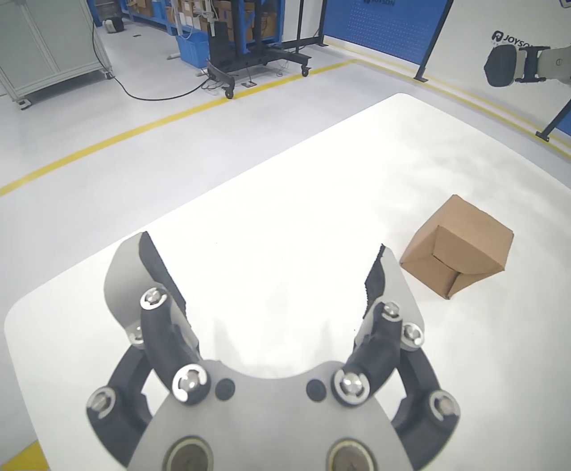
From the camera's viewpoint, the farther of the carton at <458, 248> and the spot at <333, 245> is the spot at <333, 245>.
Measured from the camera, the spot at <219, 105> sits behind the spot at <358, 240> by 1470 mm.
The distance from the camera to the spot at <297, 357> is 223 mm.
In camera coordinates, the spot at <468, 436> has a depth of 189 mm.
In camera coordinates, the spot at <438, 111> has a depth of 581 mm.
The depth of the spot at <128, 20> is 3829 mm.
